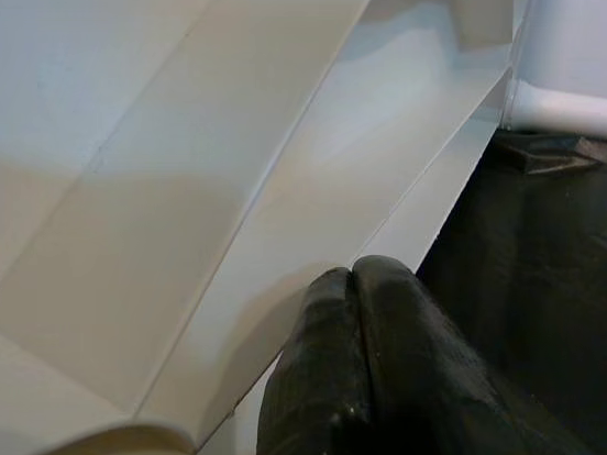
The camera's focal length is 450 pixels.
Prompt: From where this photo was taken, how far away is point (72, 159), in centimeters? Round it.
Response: 10 cm

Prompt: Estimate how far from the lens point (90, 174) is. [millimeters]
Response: 100 mm

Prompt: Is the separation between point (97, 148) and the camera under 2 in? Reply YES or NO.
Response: NO

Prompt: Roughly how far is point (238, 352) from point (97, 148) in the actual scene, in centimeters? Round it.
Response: 5 cm

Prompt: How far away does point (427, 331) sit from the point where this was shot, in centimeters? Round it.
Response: 6 cm

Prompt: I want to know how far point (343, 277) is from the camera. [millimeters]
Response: 84 mm

